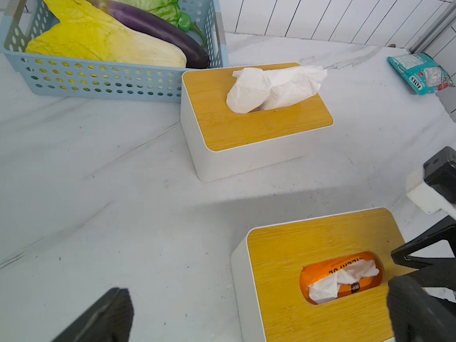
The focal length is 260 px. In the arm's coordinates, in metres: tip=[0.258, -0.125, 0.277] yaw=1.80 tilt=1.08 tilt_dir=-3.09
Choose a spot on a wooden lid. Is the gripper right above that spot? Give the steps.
Wooden lid: pixel (228, 129)
Where the gripper would land: (175, 320)
Offset right in the image ≈ 0.031 m
Offset up in the image ≈ 0.197 m
Image right, in the arm's axes = (cos(yaw), sin(yaw)) = (cos(1.80), sin(1.80)) = (-0.227, 0.974)
Image up, in the arm's axes = (-sin(yaw), cos(yaw)) = (-0.974, -0.227)
Move = offset right * image right + offset up * image up = 0.031 * (-0.227, 0.974) + 0.197 * (-0.974, -0.227) = (-0.199, -0.015) m
New position = tip + move = (0.258, -0.125) + (-0.199, -0.015) = (0.059, -0.140) m
Length of the move = sqrt((-0.199)^2 + (-0.015)^2) = 0.200 m
Lined up (within 0.02 m)? 0.200 >= 0.02, so no
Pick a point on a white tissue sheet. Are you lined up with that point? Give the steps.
White tissue sheet: pixel (269, 90)
Where the gripper would land: (175, 320)
Offset right in the image ≈ 0.071 m
Offset up in the image ≈ 0.231 m
Image right, in the arm's axes = (cos(yaw), sin(yaw)) = (cos(1.80), sin(1.80)) = (-0.227, 0.974)
Image up, in the arm's axes = (-sin(yaw), cos(yaw)) = (-0.974, -0.227)
Move = offset right * image right + offset up * image up = 0.071 * (-0.227, 0.974) + 0.231 * (-0.974, -0.227) = (-0.241, 0.017) m
New position = tip + move = (0.258, -0.125) + (-0.241, 0.017) = (0.017, -0.108) m
Length of the move = sqrt((-0.241)^2 + 0.017^2) = 0.242 m
Lined up (within 0.02 m)? 0.242 >= 0.02, so no
